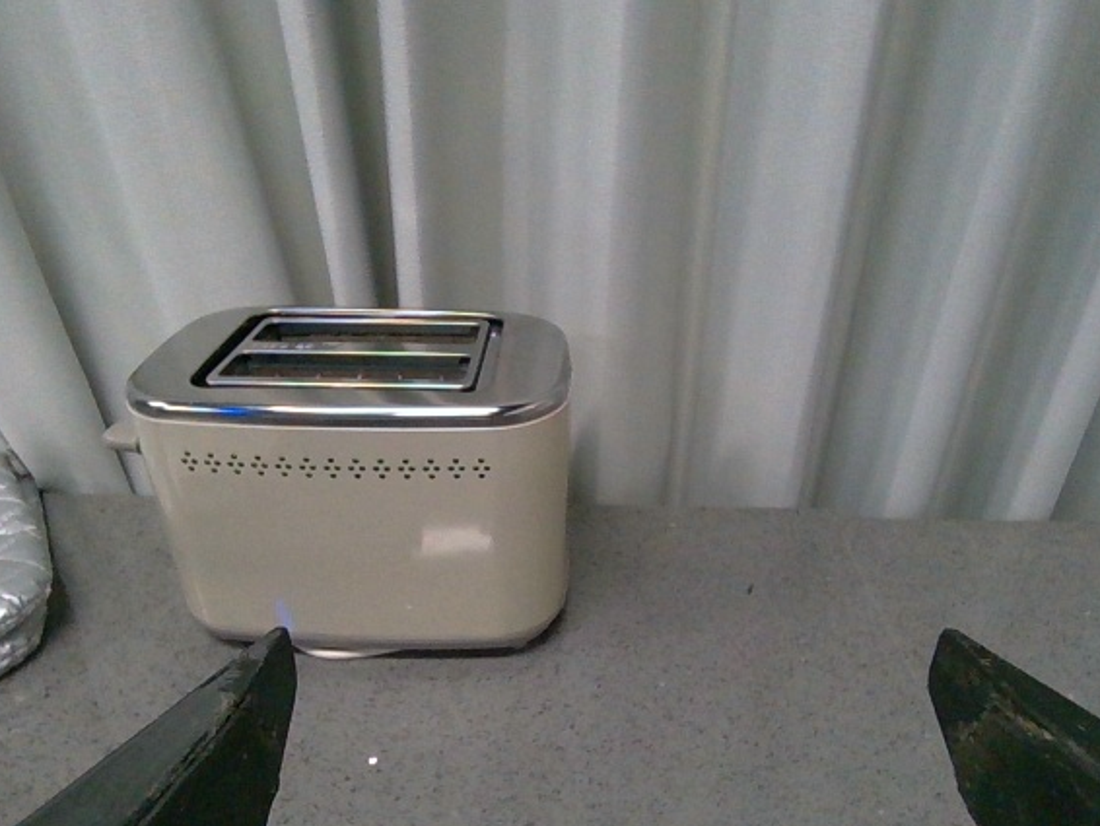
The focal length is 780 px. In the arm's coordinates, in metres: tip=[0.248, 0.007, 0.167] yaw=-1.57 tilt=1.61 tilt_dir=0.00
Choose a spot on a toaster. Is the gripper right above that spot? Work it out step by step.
Toaster: at (358, 467)
Spot straight below the gripper: below the picture
Error right in the picture ~ -0.106 m
Error up in the picture ~ 0.292 m
Picture right, in the arm's axes = (cos(yaw), sin(yaw)) = (cos(-1.57), sin(-1.57)) = (0.001, -1.000)
Picture up, in the arm's axes = (-sin(yaw), cos(yaw)) = (1.000, 0.001)
Move = error right * picture right + error up * picture up = -0.106 * (0.001, -1.000) + 0.292 * (1.000, 0.001) = (0.292, 0.106) m
Goal = tip + move = (0.248, 0.007) + (0.292, 0.106) = (0.540, 0.113) m
Distance to move = sqrt(0.292**2 + 0.106**2) = 0.311 m
Lined up (within 0.02 m)? 0.311 >= 0.02, so no
